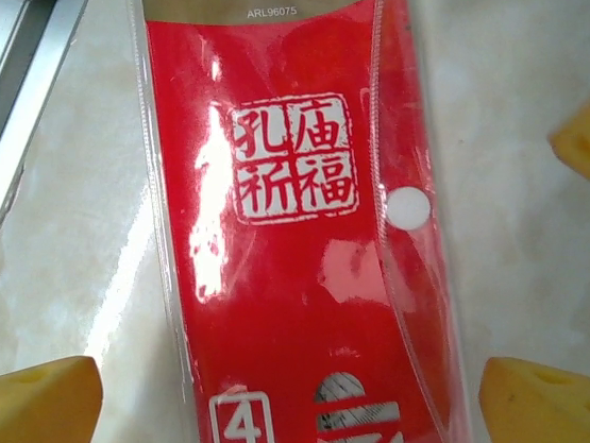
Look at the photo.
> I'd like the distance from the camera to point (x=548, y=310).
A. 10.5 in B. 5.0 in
B
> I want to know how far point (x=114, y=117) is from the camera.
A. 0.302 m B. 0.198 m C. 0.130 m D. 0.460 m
C
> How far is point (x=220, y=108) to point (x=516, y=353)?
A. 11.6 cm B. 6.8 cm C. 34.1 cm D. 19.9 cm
A
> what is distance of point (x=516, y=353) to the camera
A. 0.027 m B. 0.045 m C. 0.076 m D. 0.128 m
D
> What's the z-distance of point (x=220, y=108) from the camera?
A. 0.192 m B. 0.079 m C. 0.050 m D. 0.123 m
D
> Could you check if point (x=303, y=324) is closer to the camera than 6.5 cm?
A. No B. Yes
A
